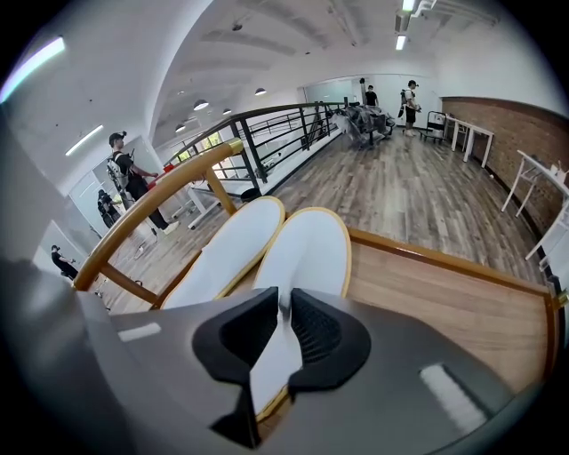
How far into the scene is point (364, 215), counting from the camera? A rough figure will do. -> 1.1 m
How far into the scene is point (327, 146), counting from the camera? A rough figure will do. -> 2.9 m
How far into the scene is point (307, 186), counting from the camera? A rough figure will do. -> 1.7 m
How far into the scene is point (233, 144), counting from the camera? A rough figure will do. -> 0.2 m
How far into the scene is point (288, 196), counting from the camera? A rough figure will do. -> 1.6 m
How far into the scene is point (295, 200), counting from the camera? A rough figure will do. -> 1.5 m
